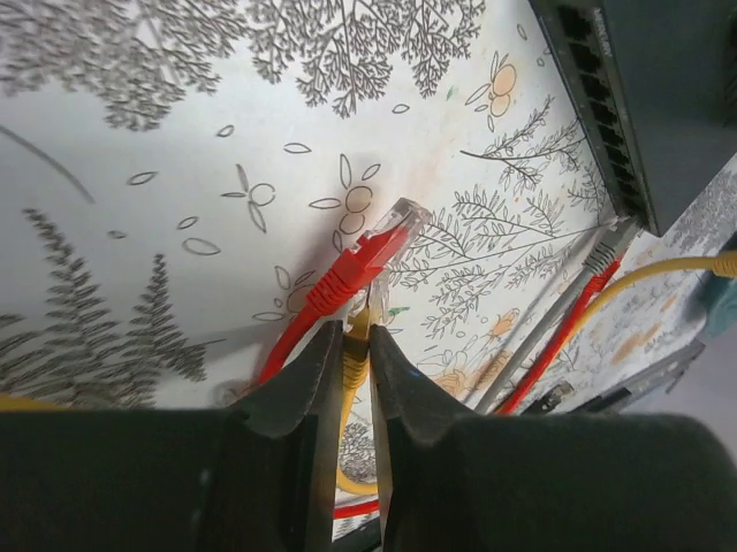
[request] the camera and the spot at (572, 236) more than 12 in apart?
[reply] No
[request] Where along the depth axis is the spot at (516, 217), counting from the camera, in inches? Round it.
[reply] 8 in
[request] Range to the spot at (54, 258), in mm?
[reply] 99 mm
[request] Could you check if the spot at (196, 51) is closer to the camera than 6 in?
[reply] Yes
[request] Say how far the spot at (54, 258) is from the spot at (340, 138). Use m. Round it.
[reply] 0.07 m
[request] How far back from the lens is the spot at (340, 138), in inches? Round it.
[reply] 5 in
